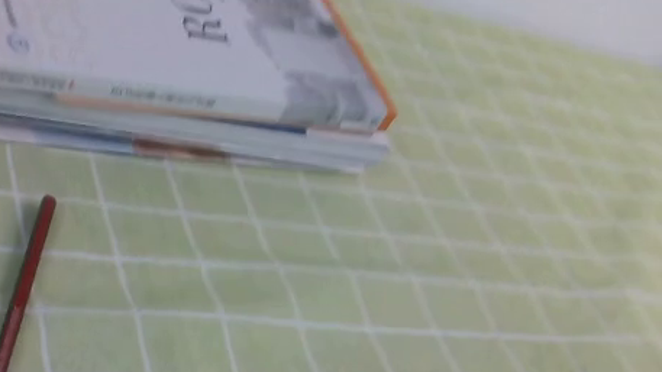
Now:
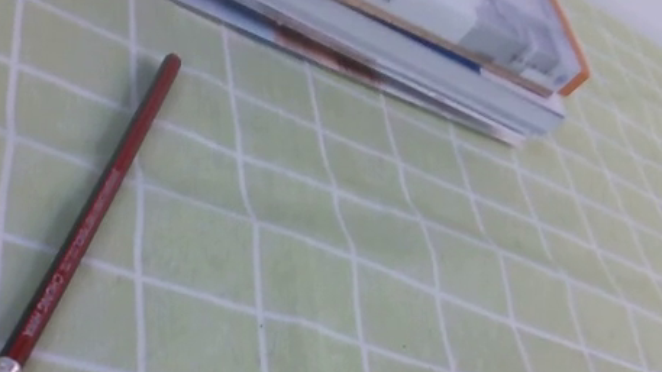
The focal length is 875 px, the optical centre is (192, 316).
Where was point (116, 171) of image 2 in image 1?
[17, 308]
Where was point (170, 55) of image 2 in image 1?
[45, 197]
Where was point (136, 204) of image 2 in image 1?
[40, 326]
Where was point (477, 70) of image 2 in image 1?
[303, 132]
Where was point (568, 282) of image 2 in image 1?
[417, 280]
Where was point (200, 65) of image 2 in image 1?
[74, 193]
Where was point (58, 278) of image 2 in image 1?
out of view
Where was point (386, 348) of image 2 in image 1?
out of view
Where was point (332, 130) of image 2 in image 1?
[194, 212]
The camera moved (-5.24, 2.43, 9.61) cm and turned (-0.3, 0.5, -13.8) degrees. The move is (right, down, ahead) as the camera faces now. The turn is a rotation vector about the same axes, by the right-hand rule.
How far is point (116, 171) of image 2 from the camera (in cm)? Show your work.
Same point in image 1: (17, 308)
Lens distortion: small
Corrected for the turn = (17, 308) rotated by (0.3, -0.5, 13.8) degrees = (17, 261)
Disparity in x = 17 - 116 = -99 px
Pixels from centre = 17 - 192 = -175 px
Depth = (focal length * move right - pixels from centre * move ahead) / disparity = (875 * (-5.24) - (-175) * 9.61) / (-99) = (-4585 - (-1681.75)) / (-99) = -2903.25 / (-99) = 29.3 cm
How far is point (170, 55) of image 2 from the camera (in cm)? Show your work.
Same point in image 1: (45, 197)
Lens distortion: small
Corrected for the turn = (45, 197) rotated by (0.3, -0.5, 13.8) degrees = (70, 160)
Disparity in y = 160 - 55 = 105 px
Pixels from centre = 160 - 316 = -156 px
Depth = (focal length * move down - pixels from centre * move ahead) / disparity = (875 * 2.43 - (-156) * 9.61) / 105 = (2126.25 - (-1499.16)) / 105 = 3625.41 / 105 = 34.5 cm
